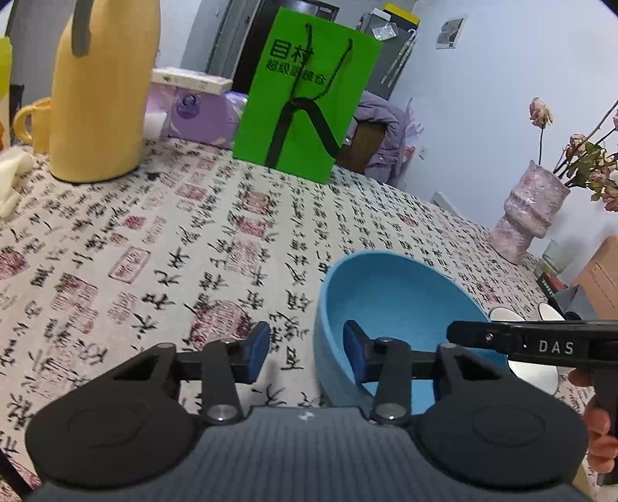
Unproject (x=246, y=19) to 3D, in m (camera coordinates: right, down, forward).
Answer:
(-0.930, -3.613, 3.197)

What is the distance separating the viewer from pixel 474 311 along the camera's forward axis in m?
0.207

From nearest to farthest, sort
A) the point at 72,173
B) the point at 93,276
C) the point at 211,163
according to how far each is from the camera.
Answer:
the point at 93,276 → the point at 72,173 → the point at 211,163

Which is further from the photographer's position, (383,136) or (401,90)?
(401,90)

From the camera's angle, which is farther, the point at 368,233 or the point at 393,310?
the point at 368,233

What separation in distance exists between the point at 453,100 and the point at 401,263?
1.929m

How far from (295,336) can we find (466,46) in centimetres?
226.6

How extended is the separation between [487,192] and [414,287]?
1.283 meters

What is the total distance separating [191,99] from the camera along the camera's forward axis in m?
0.426

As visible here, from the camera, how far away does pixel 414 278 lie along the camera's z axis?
0.232m

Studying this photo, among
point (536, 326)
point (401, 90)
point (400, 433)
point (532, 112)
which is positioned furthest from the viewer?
point (401, 90)

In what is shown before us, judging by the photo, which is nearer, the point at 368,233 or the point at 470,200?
the point at 368,233

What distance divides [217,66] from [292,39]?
378.0 centimetres

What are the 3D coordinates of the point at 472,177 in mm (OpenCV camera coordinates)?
(875, -422, 1313)

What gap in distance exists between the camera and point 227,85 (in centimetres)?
43.9

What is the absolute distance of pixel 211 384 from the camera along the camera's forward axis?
71 mm

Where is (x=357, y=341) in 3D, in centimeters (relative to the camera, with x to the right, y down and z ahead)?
(2.0, 3.5, 11.4)

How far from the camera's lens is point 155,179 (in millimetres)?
334

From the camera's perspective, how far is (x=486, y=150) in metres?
1.222

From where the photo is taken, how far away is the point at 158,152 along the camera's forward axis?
392mm

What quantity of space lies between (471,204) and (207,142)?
4.292ft

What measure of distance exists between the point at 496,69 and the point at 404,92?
1.340 m

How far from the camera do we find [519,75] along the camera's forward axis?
0.954 meters
